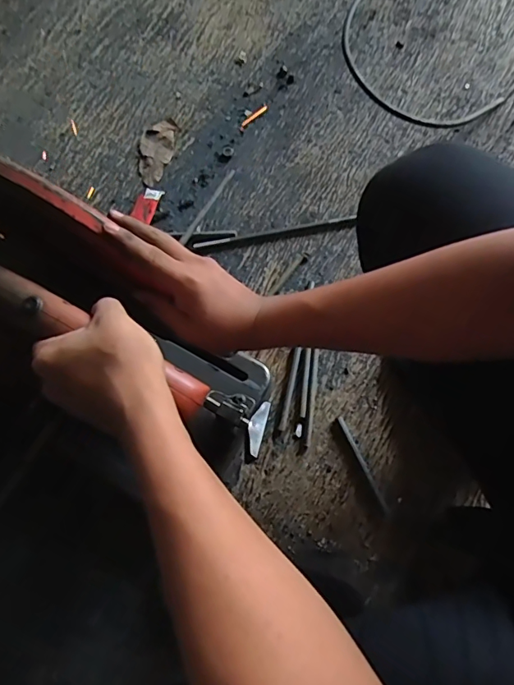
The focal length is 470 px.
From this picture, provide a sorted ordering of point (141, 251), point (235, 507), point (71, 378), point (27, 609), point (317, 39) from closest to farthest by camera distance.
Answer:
point (235, 507) → point (71, 378) → point (141, 251) → point (27, 609) → point (317, 39)

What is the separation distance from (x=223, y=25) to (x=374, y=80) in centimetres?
33.9

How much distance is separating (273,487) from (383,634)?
0.359m

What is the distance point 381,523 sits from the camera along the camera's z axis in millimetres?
680

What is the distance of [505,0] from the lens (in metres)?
0.940

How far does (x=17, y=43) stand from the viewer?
0.981 metres

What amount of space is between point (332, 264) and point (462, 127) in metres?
0.352

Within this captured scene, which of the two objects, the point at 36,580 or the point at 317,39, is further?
the point at 317,39

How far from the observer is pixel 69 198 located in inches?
14.60

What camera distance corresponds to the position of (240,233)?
821 millimetres

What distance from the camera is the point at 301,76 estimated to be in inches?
35.90

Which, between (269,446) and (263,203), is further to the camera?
(263,203)

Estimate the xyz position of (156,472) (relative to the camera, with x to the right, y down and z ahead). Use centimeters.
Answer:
(-5.6, 7.3, 26.1)

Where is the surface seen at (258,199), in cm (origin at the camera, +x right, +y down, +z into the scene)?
(0.2, -25.9, 84.2)

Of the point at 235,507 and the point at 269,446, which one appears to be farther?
the point at 269,446

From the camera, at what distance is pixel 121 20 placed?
0.986m

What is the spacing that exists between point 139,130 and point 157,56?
18.6 cm

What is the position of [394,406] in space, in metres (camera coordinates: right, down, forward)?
(0.212, 0.098, 0.719)

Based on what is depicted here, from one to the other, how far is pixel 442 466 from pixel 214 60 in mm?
873

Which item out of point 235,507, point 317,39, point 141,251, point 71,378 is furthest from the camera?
point 317,39

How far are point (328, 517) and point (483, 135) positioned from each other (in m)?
0.724

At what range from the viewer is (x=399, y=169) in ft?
1.292

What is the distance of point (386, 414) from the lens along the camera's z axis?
28.47 inches
